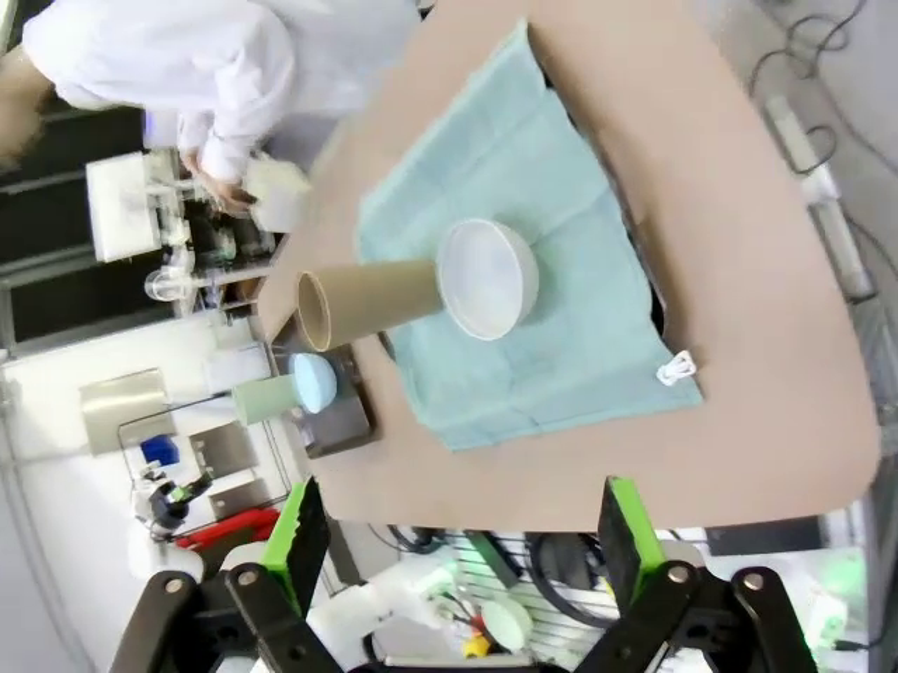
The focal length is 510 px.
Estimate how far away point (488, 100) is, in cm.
43.7
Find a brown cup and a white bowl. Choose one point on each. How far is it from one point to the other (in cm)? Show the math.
Brown cup: at (347, 304), depth ≈ 49.5 cm
White bowl: at (487, 272), depth ≈ 50.2 cm
Gap across the image ≈ 14.2 cm
Depth gap = 50.2 - 49.5 = 0.7 cm
Straight-line distance = √(gap across the image² + depth gap²) = √(14.2² + 0.7²) = 14.2 cm
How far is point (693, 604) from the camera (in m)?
0.086
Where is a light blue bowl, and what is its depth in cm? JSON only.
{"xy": [313, 375], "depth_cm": 85.7}
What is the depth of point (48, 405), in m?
3.382
